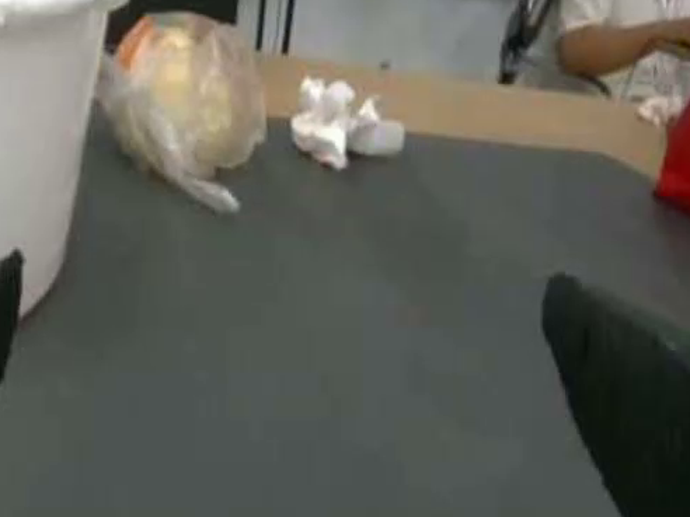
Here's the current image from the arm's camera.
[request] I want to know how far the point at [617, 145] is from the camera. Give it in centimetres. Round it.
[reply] roughly 73 centimetres
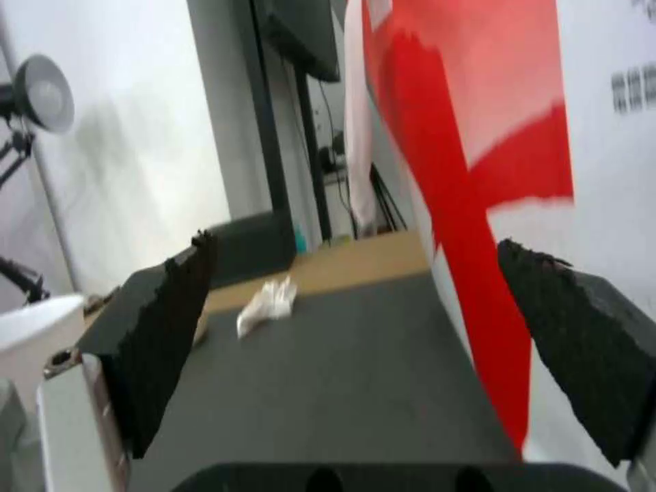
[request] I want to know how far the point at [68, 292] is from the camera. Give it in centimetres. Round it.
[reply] roughly 98 centimetres
